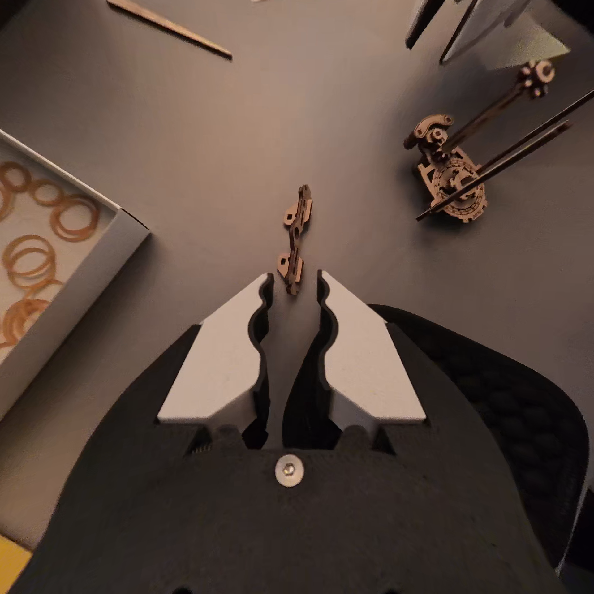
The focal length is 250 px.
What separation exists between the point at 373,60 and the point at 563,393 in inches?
11.00

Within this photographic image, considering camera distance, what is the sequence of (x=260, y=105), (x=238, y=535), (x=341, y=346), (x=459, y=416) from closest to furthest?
(x=238, y=535) → (x=459, y=416) → (x=341, y=346) → (x=260, y=105)

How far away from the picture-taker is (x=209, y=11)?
7.81 inches

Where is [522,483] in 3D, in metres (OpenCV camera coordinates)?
(0.132, 0.109, 0.146)

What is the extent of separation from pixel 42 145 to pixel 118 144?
0.050m

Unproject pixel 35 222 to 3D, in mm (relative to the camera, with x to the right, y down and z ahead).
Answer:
(-173, -49, 165)

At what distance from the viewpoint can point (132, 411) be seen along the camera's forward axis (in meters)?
0.065

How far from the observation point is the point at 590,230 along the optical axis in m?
0.193

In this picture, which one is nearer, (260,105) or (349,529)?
(349,529)

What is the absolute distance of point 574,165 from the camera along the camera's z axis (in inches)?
7.89

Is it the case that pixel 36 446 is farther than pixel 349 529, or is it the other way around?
pixel 36 446

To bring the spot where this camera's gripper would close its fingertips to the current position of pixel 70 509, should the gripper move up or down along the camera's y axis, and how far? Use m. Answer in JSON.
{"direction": "down", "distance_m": 0.056}

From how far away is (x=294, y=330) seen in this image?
0.168 m

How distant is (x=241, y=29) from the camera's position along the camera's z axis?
0.650 feet

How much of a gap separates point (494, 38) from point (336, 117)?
162mm

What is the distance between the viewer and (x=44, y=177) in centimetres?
16.9

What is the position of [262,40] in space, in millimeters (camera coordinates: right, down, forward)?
(-27, -204, 198)

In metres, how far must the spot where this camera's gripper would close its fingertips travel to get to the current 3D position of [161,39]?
0.215

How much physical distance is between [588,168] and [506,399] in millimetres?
204

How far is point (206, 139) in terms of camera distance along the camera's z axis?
18.3 centimetres

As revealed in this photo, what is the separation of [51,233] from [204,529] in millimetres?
207

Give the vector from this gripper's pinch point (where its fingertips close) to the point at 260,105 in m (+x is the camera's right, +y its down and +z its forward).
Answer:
(-0.027, -0.131, 0.037)

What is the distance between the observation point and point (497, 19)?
5.32 inches

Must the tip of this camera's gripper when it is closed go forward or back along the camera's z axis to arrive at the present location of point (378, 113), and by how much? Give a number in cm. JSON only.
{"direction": "forward", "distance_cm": 4.3}

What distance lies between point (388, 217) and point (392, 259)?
3.2cm

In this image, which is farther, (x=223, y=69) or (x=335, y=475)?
(x=223, y=69)

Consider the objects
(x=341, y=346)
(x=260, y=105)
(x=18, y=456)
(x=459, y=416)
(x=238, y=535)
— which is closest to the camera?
(x=238, y=535)
